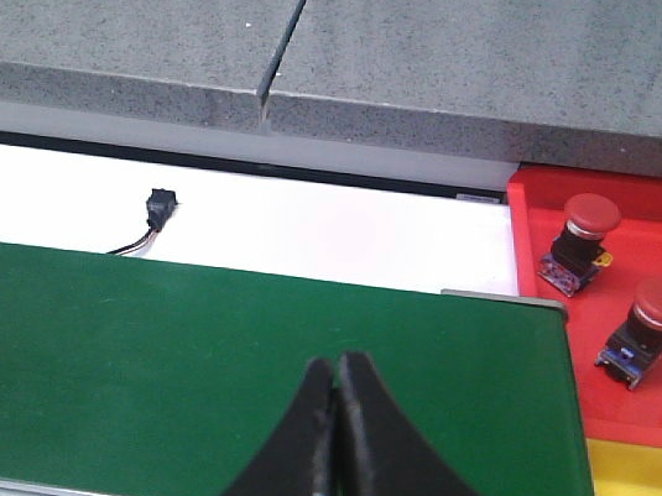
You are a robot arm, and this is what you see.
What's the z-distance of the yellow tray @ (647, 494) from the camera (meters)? 0.370 m.
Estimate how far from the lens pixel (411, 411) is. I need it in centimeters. 33.0 cm.
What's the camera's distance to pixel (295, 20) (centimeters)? 58.0 cm.
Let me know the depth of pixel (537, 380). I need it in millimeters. 345 mm.
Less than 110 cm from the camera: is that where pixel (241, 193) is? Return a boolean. True
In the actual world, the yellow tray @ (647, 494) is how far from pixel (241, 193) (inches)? 14.8 in.
